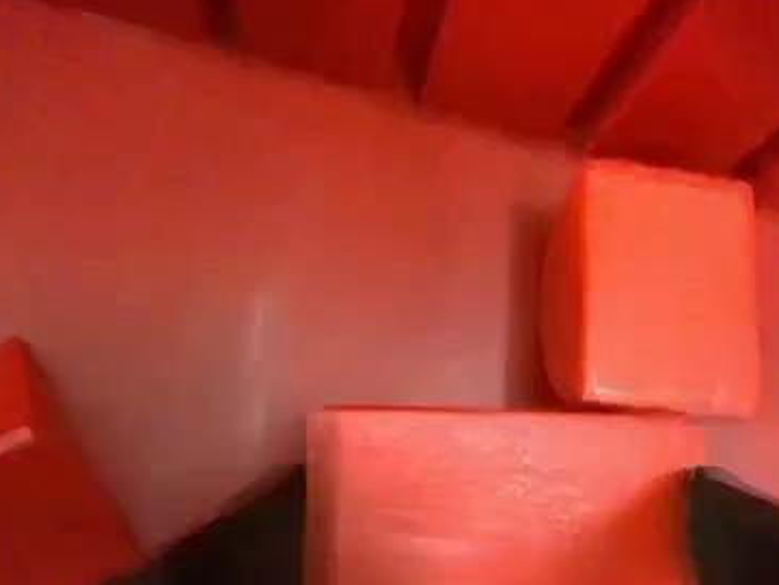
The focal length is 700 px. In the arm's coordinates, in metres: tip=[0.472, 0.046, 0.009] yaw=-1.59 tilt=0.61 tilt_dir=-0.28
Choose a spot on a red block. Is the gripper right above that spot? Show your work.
Red block: at (497, 529)
Going straight down, the gripper lands at: (497, 498)
Error right in the picture ≈ -0.004 m
Error up in the picture ≈ -0.005 m
Picture right, in the arm's axes = (cos(yaw), sin(yaw)) = (cos(-1.59), sin(-1.59)) = (-0.019, -1.000)
Picture up, in the arm's axes = (-sin(yaw), cos(yaw)) = (1.000, -0.019)
Move = error right × picture right + error up × picture up = -0.004 × (-0.019, -1.000) + (-0.005) × (1.000, -0.019) = (-0.005, 0.004) m
Target = tip + move = (0.472, 0.046) + (-0.005, 0.004) = (0.467, 0.050) m
Distance to move = √((-0.005)² + 0.004²) = 0.006 m
Lined up (within 0.02 m)? 0.006 < 0.02, so yes
